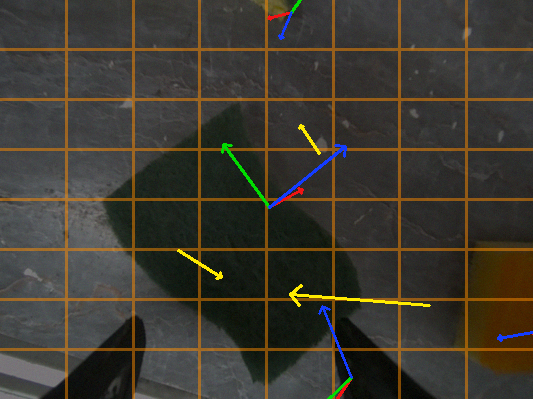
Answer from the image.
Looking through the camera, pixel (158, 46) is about 9.8 cm away.
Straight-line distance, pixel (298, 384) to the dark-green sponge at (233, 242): 10.7 cm.
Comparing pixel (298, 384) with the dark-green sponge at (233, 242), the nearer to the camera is the dark-green sponge at (233, 242).
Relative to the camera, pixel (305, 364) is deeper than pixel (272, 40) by 3.2 cm.
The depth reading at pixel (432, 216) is 14.6 cm.
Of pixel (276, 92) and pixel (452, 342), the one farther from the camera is pixel (452, 342).
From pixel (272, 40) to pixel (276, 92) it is 2.2 cm.
